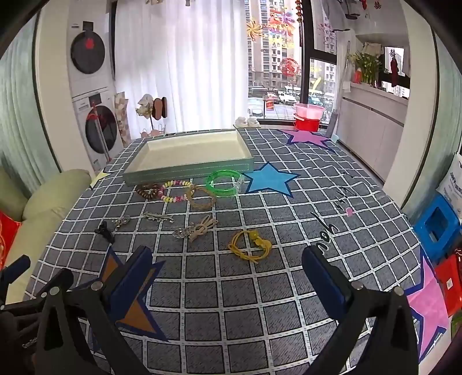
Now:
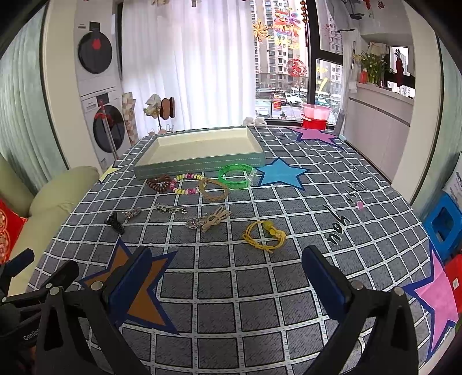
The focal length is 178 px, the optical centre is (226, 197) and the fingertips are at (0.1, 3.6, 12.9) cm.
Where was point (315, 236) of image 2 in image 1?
[301, 245]
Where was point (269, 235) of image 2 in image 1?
[255, 245]
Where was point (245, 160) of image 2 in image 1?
[234, 166]
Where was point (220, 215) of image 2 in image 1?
[206, 225]
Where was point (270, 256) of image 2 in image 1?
[255, 266]
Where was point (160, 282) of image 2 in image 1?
[149, 291]
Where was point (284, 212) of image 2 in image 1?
[271, 220]
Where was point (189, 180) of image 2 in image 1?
[177, 187]
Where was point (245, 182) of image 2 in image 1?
[233, 189]
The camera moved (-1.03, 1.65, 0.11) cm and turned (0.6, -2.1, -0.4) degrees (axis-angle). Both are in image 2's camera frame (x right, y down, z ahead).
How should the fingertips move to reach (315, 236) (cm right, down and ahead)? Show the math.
Same point in image 1: (301, 245)
Lens distortion: too large to triangulate
Depth by eye ~ 22.1 cm
Right of the camera ~ 12.4 cm
Down from the camera ~ 5.5 cm
From the fingertips = (right, down, depth) - fingertips = (12.4, 5.5, 22.1) - (0.1, 3.6, 12.9) = (12.3, 1.9, 9.2) cm
Is that point where the fingertips would close? no
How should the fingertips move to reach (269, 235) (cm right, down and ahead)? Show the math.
Same point in image 1: (255, 245)
Lens distortion: small
Without the rotation = (255, 245) rotated by (-0.6, 2.1, 0.4) degrees = (261, 248)
Disparity in y = 248 - 235 = 13 px
Pixels from centre = 248 - 197 = 51 px
Depth = (focal length * move down - pixels from centre * move ahead) / disparity = (178 * 1.65 - 51 * 0.11) / 13 = (293.7 - 5.61) / 13 = 288.09 / 13 = 22.2 cm
Right of the camera ~ 5.6 cm
Down from the camera ~ 5.0 cm
From the fingertips = (right, down, depth) - fingertips = (5.6, 5.0, 22.2) - (0.1, 3.6, 12.9) = (5.5, 1.4, 9.3) cm
Is that point where the fingertips would close? no
